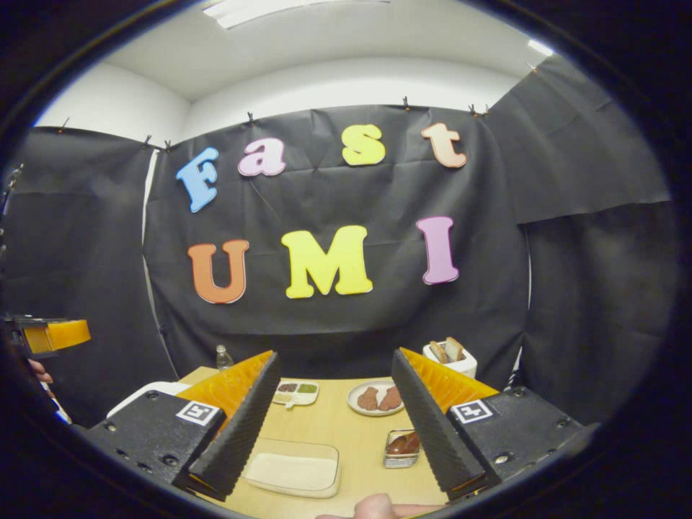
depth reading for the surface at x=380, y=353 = 907 millimetres
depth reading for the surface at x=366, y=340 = 913 millimetres
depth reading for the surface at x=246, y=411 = 72 millimetres
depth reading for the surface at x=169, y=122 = 1023 millimetres
